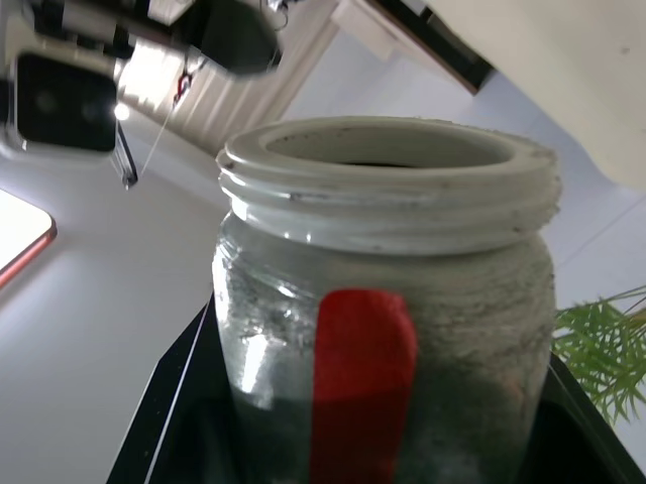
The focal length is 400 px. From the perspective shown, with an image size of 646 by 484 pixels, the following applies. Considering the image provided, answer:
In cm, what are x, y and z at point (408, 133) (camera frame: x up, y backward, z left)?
(2.0, -7.5, -1.6)

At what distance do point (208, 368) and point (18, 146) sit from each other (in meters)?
0.17

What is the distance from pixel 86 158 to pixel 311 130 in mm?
157

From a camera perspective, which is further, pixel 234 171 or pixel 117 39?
pixel 117 39

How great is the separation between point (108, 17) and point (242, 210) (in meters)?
0.15

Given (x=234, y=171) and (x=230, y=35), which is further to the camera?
(x=230, y=35)

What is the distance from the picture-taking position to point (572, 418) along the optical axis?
6.3 cm

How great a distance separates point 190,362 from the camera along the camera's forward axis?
65 mm

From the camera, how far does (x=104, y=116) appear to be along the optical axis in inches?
7.21

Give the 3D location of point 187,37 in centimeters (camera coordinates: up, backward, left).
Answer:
(9.1, -17.6, 6.0)

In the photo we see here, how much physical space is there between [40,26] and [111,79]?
0.099 ft

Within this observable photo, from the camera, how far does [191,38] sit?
0.18 m

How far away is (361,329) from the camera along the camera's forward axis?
0.06 meters

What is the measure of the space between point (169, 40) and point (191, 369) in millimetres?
163

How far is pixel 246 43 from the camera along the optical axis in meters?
0.18

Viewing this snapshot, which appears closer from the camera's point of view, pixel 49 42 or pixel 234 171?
pixel 234 171

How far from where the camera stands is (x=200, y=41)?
17.8 centimetres

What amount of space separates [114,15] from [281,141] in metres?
0.15

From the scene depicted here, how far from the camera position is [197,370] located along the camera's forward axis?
0.06 meters

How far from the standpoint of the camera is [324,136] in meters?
0.07

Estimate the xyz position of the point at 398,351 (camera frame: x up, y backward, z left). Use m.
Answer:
(-0.016, -0.059, -0.011)
